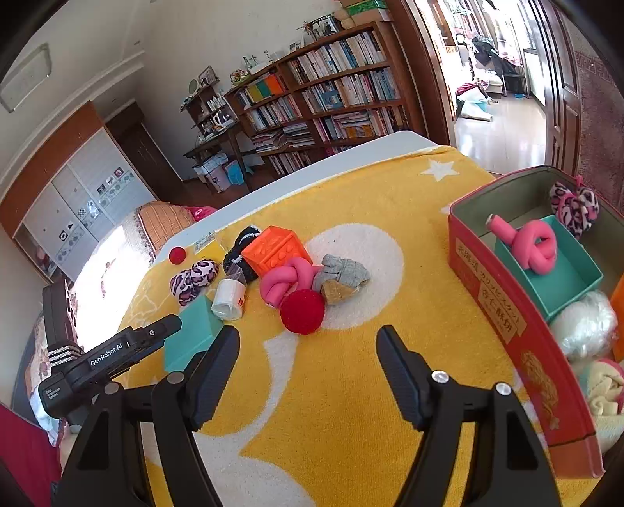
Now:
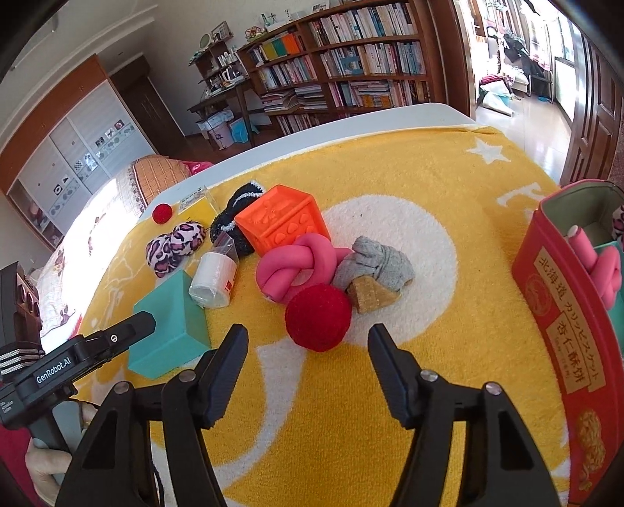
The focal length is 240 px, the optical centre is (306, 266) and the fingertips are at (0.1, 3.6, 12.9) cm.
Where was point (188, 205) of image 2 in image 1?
[202, 247]
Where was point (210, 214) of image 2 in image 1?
[221, 252]
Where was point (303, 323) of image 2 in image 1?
[292, 317]
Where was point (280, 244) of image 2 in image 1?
[274, 267]
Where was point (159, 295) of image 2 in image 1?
[187, 315]
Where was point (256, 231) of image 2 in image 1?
[257, 259]
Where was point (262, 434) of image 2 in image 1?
[270, 399]
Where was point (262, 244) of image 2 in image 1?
[262, 268]
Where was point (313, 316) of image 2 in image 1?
[298, 312]
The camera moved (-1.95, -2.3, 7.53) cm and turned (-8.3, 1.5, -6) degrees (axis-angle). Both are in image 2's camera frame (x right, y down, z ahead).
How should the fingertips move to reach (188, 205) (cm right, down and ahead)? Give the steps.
Same point in image 1: (202, 247)
Lens distortion: too large to triangulate
Depth ≈ 27.9 cm
Right of the camera ≈ -15.4 cm
Down from the camera ≈ -7.9 cm
Offset = (right, down, depth) − fingertips = (-15.4, -7.9, 27.9) − (0.1, 3.6, 12.9) = (-15.5, -11.5, 15.0) cm
Would closing now pinch that exact spot? no
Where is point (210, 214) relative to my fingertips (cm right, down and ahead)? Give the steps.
Same point in image 1: (221, 252)
Lens distortion: small
With the camera's turn undone = (221, 252) rotated by (8.3, -1.5, 6) degrees = (216, 207)
Disparity in y = 207 − 214 = -7 px, too small to triangulate
Depth ≈ 29.7 cm
Right of the camera ≈ -12.8 cm
Down from the camera ≈ -6.9 cm
Offset = (right, down, depth) − fingertips = (-12.8, -6.9, 29.7) − (0.1, 3.6, 12.9) = (-12.9, -10.5, 16.8) cm
Would closing now pinch that exact spot? no
